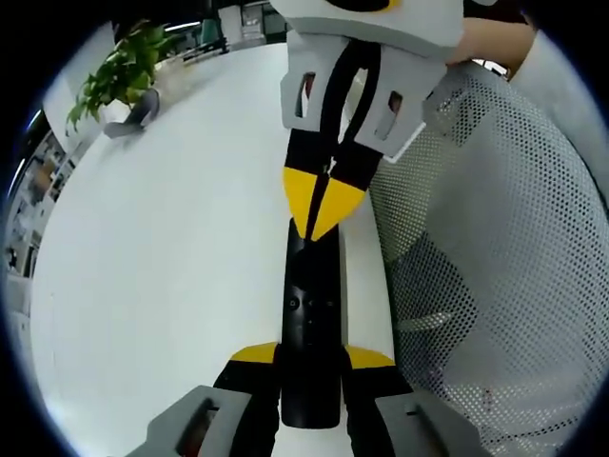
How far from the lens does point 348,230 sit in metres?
0.162

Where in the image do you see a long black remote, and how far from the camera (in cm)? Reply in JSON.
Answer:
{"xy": [311, 305], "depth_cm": 11.6}

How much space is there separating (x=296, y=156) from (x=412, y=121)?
0.208 feet

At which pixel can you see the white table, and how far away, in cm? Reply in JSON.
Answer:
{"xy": [163, 247], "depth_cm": 15.6}

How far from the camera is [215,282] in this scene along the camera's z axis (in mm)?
143

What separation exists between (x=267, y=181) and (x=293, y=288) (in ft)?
0.379

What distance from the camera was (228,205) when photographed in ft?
0.574

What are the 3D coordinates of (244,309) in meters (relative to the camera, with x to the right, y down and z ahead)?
(-0.051, 0.047, 0.135)

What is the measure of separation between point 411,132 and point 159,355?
234 millimetres

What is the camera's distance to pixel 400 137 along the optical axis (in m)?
0.080

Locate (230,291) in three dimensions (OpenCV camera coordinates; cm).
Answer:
(-6.4, 3.5, 14.1)

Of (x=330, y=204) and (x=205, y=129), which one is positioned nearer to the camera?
(x=330, y=204)

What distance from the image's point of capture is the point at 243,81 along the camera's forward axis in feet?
1.132

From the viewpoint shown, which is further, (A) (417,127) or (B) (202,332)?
(B) (202,332)

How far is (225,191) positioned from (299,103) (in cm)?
12.8

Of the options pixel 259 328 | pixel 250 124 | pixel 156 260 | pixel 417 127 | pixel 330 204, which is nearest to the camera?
pixel 417 127

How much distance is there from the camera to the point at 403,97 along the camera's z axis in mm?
68

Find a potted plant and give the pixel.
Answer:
[120,71]

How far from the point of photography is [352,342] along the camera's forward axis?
0.410 feet

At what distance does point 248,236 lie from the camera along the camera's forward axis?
0.526 feet
